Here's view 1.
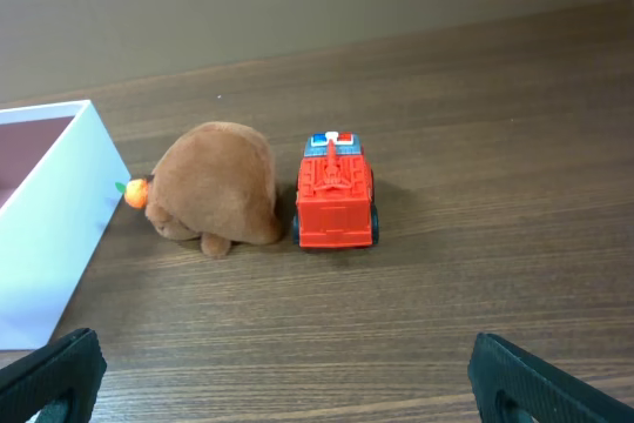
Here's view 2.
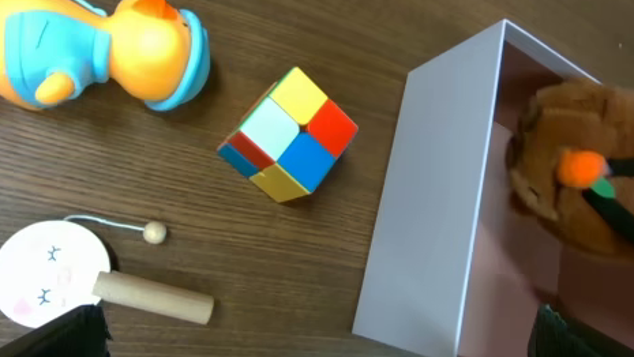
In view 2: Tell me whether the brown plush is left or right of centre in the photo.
right
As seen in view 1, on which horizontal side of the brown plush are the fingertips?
right
